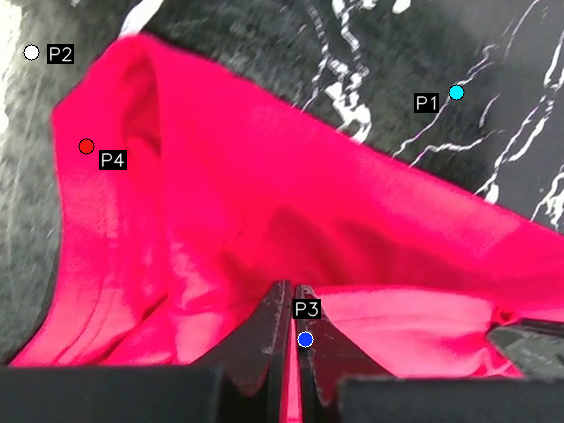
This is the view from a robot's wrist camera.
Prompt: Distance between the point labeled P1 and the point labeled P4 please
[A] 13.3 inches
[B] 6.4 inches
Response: [B]

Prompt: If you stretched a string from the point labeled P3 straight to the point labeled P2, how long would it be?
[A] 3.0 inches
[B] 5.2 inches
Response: [B]

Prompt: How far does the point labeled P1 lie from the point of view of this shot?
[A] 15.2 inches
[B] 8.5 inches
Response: [B]

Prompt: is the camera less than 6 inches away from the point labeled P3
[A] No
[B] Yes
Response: [B]

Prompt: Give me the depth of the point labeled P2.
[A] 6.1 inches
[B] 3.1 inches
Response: [A]

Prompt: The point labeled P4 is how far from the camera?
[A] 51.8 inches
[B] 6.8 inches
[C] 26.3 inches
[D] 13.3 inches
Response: [B]

